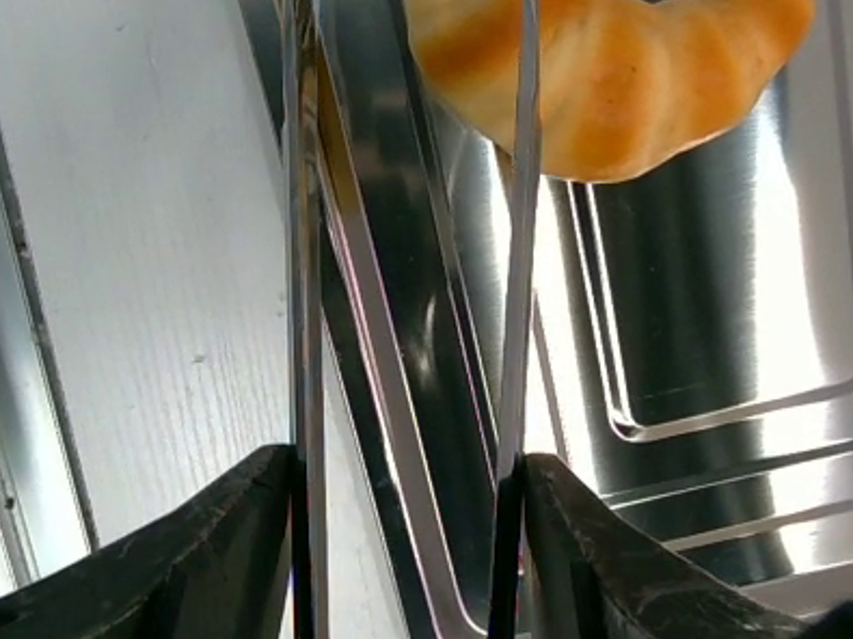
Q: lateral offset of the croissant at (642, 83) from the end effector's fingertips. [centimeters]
About 6 cm right, I think.
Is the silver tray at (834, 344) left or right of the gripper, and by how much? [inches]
Should be 5 in right.
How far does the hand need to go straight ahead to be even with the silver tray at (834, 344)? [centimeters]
Around 11 cm forward.
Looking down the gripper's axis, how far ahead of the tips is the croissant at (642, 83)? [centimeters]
11 cm ahead.
